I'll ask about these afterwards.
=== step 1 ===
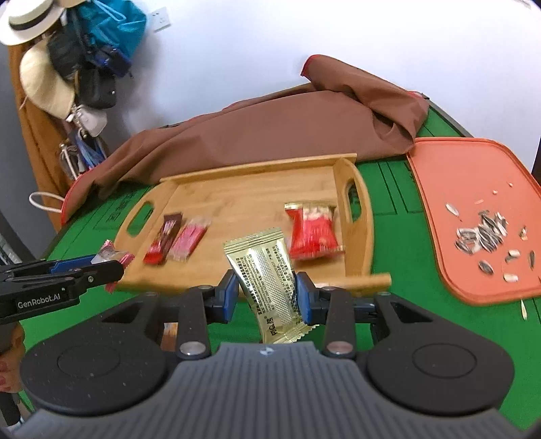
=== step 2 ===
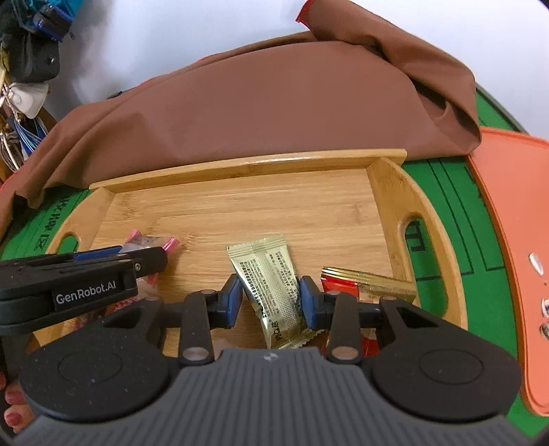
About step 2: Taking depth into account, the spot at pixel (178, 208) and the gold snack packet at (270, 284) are 0.15m apart.
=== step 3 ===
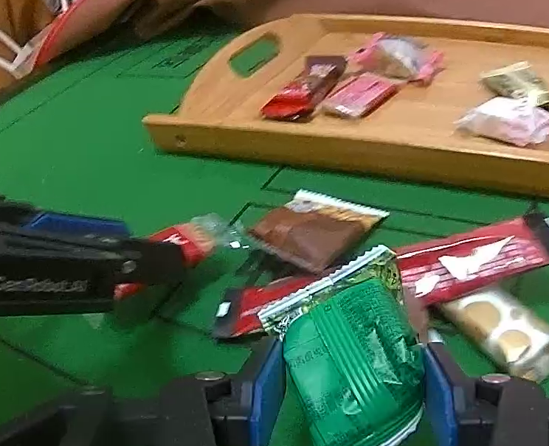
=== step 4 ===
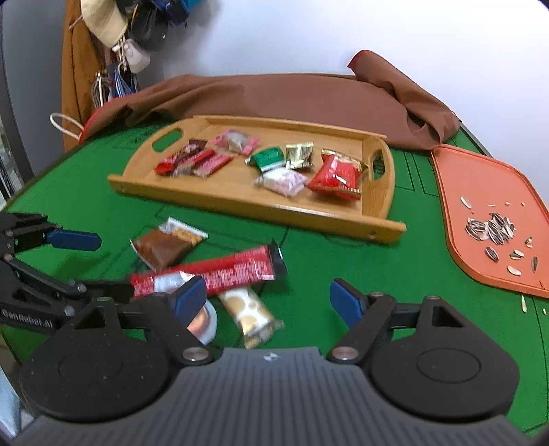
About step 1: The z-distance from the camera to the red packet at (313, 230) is 0.26m.
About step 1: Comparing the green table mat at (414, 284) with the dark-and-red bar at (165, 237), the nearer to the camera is the green table mat.
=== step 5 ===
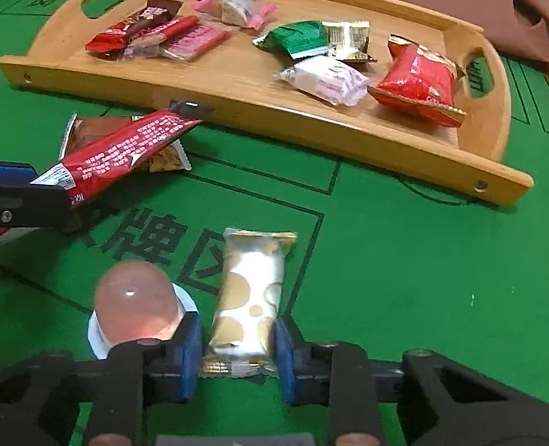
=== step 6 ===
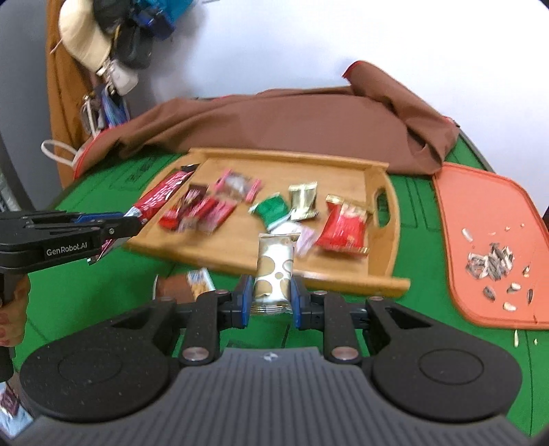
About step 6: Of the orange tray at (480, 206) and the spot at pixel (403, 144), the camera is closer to the orange tray at (480, 206).
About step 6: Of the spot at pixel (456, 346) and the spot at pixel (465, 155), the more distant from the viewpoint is the spot at pixel (465, 155).
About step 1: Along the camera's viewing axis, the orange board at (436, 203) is 0.30m out.
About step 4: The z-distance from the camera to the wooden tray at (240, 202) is 0.26m.
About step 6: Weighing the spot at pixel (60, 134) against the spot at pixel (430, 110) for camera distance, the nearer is the spot at pixel (430, 110).
